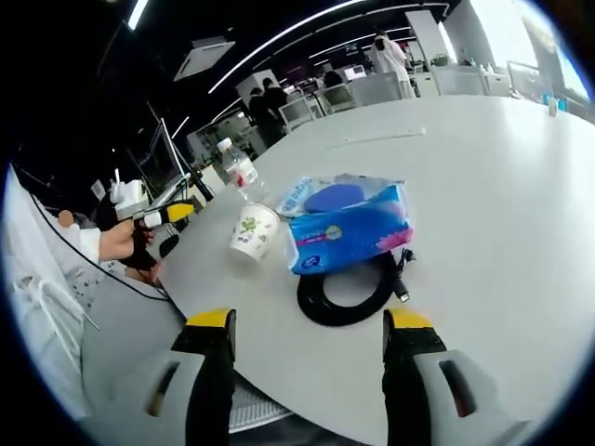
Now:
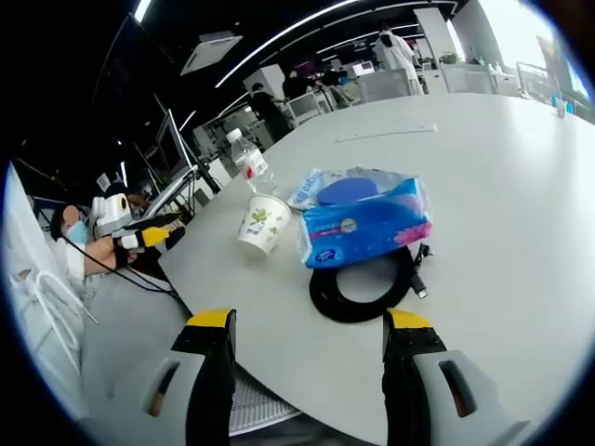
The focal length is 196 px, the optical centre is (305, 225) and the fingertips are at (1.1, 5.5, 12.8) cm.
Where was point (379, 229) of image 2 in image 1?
[363, 236]
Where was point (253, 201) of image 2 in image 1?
[243, 209]
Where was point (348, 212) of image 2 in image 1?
[332, 219]
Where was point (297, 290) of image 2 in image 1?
[285, 295]
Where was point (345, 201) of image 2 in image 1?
[332, 208]
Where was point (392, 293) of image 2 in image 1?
[376, 297]
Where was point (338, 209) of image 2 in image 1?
[323, 217]
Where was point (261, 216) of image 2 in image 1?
[250, 225]
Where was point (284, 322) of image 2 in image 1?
[275, 327]
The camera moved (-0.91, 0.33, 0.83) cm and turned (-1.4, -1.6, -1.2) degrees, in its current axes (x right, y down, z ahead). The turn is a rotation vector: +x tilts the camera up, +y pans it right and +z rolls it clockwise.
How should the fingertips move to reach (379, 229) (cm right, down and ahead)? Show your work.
Match in image 1: (363, 236)
Lens distortion: too large to triangulate
Depth by eye ≈ 18.2 cm
Right of the camera ≈ 7.2 cm
Down from the camera ≈ 0.4 cm
Offset = (right, down, depth) - fingertips = (7.2, 0.4, 18.2) - (1.1, 5.5, 12.8) = (6.1, -5.1, 5.4) cm
Would the fingertips close on that exact spot? no
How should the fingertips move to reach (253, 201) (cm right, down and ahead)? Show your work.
Match in image 1: (243, 209)
Lens distortion: small
Without the rotation = (243, 209) rotated by (1.4, 1.6, 1.2) degrees = (249, 203)
Shift in x = 249 - 253 = -4 px, too small to triangulate
Depth by eye ≈ 29.0 cm
Right of the camera ≈ -8.0 cm
Down from the camera ≈ -3.8 cm
Offset = (right, down, depth) - fingertips = (-8.0, -3.8, 29.0) - (1.1, 5.5, 12.8) = (-9.1, -9.3, 16.2) cm
Would the fingertips close on that exact spot? no
